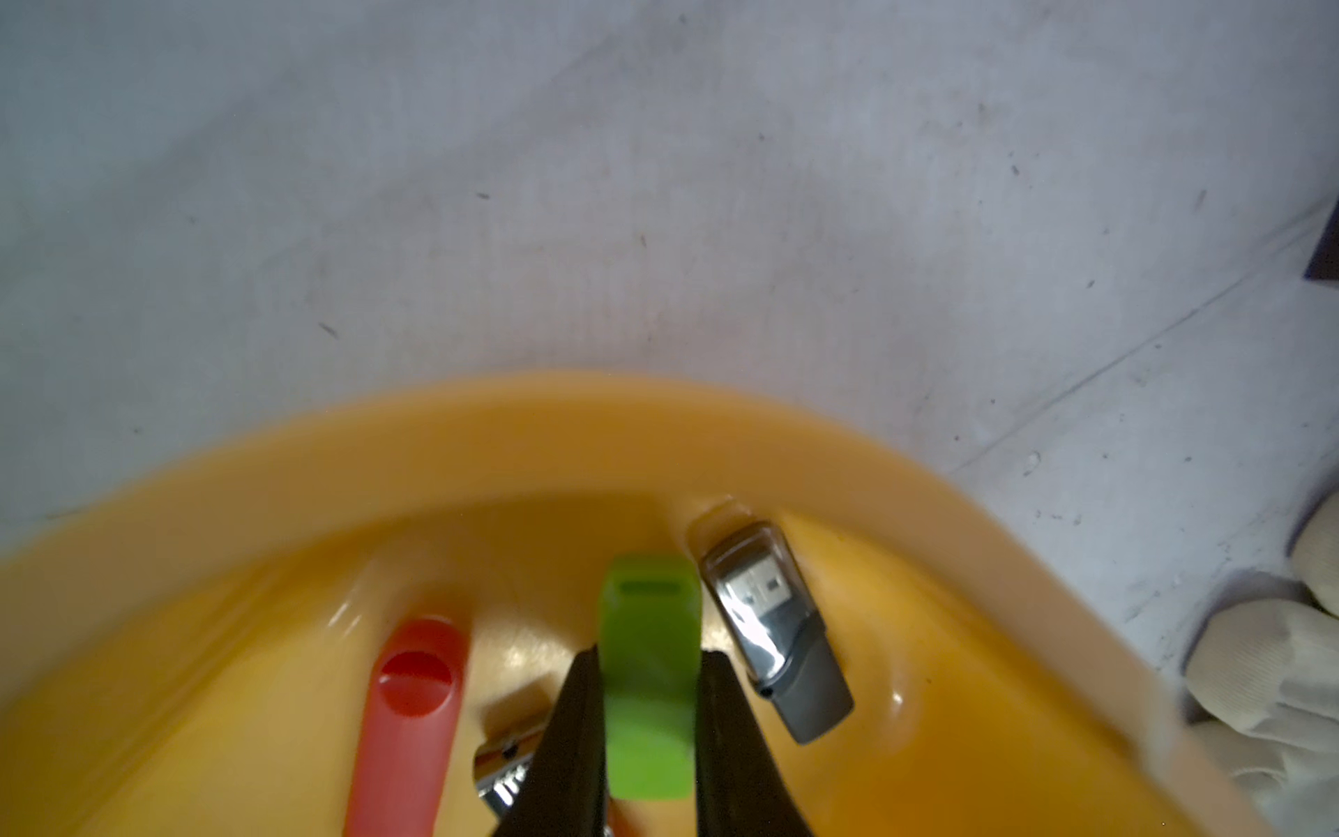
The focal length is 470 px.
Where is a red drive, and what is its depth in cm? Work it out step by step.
Location: (415, 690)
Endpoints: (361, 722), (453, 738)
Size in the image = √((453 - 361)² + (738 - 722)²) = 93 px
True size ≈ 1.8 cm
Distance = focal length · true size / size in the image = 470 · 1.8 / 93 = 9.1 cm
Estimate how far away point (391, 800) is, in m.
0.10
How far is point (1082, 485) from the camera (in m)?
0.12
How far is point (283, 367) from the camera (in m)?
0.08
